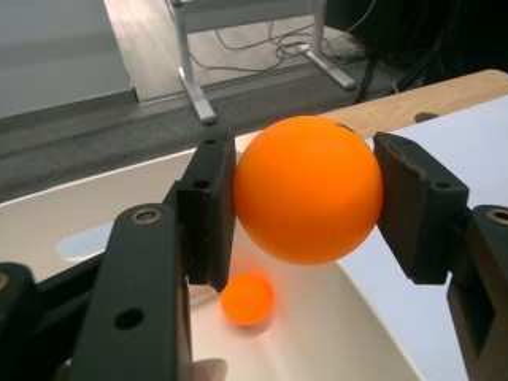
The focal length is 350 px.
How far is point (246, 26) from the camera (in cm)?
244.2
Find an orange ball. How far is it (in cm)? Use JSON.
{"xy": [246, 297], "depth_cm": 27.3}
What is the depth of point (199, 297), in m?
0.296
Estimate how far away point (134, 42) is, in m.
2.216
